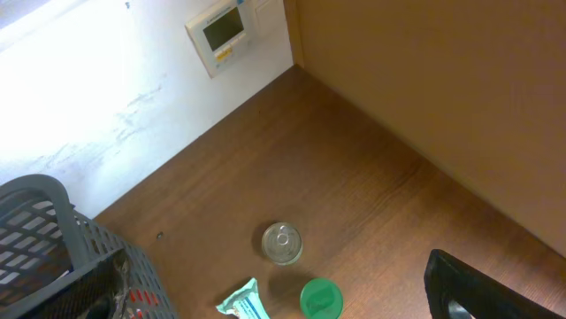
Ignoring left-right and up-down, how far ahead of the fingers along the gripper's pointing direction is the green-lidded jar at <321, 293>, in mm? Looks like 241 millimeters.
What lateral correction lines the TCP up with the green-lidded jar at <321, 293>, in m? It's 0.061 meters to the right.
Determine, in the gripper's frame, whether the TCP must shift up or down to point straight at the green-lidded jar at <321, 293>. You'd move down.
